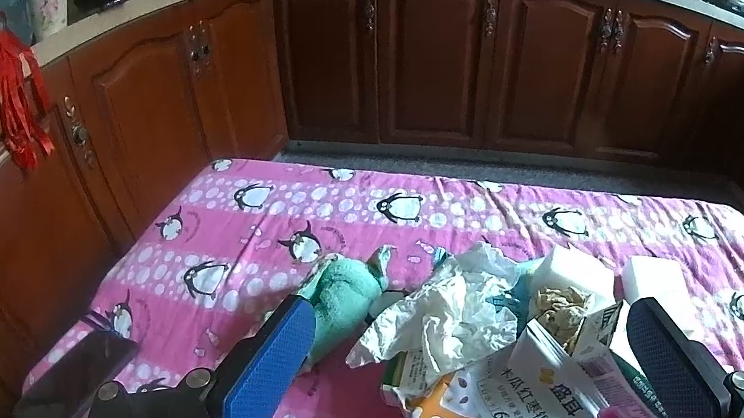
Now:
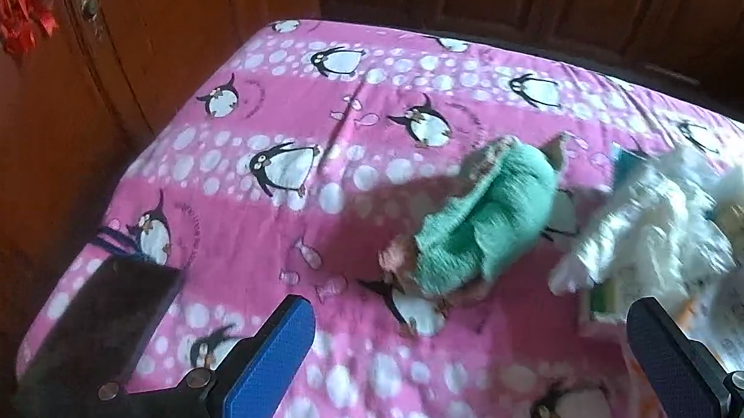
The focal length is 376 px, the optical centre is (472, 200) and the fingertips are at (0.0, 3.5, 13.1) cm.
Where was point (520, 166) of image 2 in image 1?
[337, 276]
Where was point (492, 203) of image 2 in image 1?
[319, 303]
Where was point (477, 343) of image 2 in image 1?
[308, 402]
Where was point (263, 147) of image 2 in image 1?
[194, 263]
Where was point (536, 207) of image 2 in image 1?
[347, 305]
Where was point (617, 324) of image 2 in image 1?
[399, 396]
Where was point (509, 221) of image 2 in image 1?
[324, 316]
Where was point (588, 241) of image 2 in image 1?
[369, 329]
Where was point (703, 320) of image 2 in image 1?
[466, 396]
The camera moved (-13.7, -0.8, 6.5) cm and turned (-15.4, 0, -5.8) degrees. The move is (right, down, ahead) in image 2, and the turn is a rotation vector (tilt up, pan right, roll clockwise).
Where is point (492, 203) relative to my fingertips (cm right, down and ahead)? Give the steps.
Same point in image 1: (319, 303)
Lens distortion: too large to triangulate
Estimated depth ~ 21.4 cm
Right of the camera = (x - centre x) * depth / focal length = (492 - 472) * 21.4 / 376 = 1.1 cm
Down from the camera = (y - centre y) * depth / focal length = (203 - 200) * 21.4 / 376 = 0.2 cm
Offset = (right, down, depth) - fingertips = (1.1, 0.2, 21.4) - (0.0, 3.5, 13.1) = (1.1, -3.3, 8.3) cm
Would the fingertips close on that exact spot? no
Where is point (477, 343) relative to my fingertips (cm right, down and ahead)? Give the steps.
Same point in image 1: (308, 402)
Lens distortion: too large to triangulate
Estimated depth ~ 19.8 cm
Right of the camera ~ 0.3 cm
Down from the camera ~ 7.9 cm
Offset = (right, down, depth) - fingertips = (0.3, 7.9, 19.8) - (0.0, 3.5, 13.1) = (0.3, 4.4, 6.7) cm
Would the fingertips close on that exact spot? no
